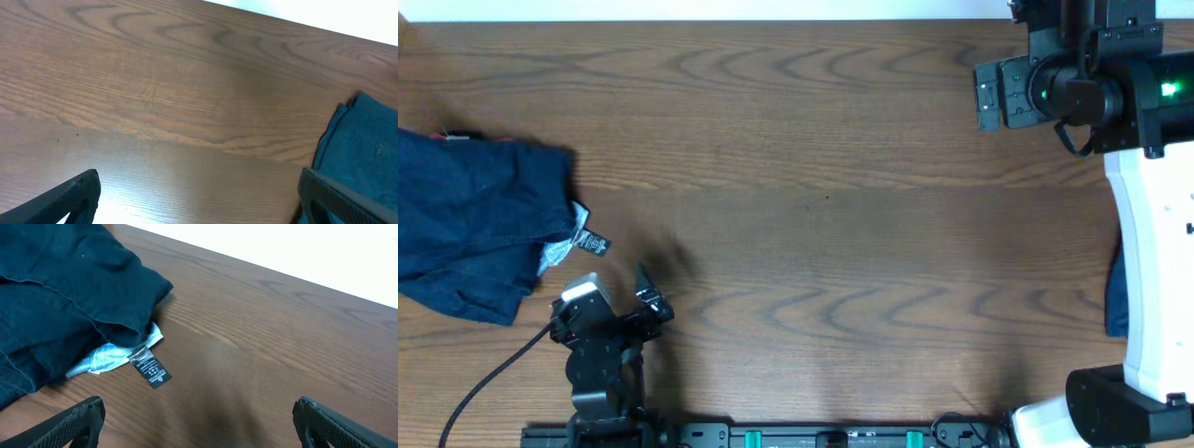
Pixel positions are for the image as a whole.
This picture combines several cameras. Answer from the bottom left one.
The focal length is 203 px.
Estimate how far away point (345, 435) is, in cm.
6.5
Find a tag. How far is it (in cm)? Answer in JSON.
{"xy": [151, 370], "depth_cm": 26.7}
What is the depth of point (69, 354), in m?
0.221
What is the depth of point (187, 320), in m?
0.353
